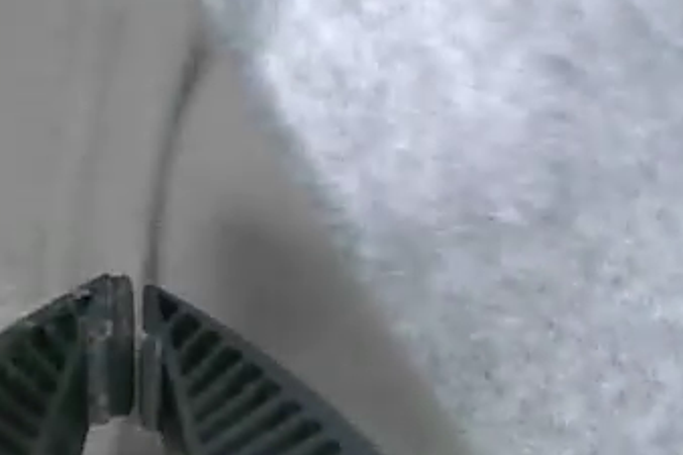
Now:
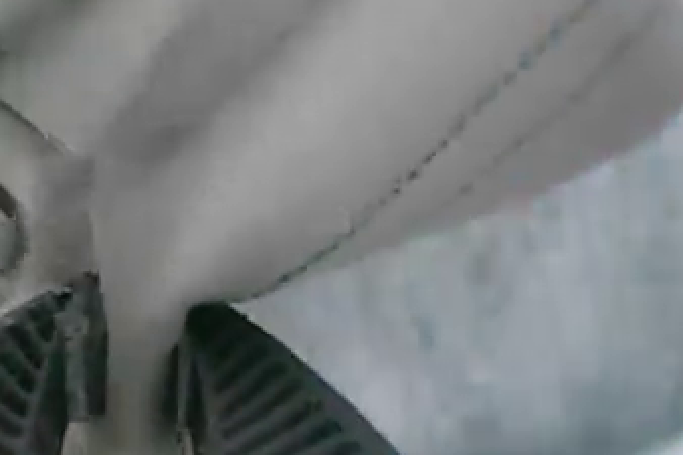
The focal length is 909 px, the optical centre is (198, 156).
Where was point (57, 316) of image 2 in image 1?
on the gripper
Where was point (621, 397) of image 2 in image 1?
out of view
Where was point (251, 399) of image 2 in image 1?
on the gripper
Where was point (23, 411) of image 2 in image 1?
on the gripper
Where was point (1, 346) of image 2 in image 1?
on the gripper
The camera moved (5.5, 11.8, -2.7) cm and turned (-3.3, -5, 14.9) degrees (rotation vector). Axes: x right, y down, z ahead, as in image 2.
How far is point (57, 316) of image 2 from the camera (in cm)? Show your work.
Match in image 1: it moves with the camera, so can't triangulate
Depth by eye ≈ 12.3 cm
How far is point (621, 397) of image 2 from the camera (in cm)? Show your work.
Match in image 1: out of view, so can't triangulate
Depth by eye ≈ 25.8 cm
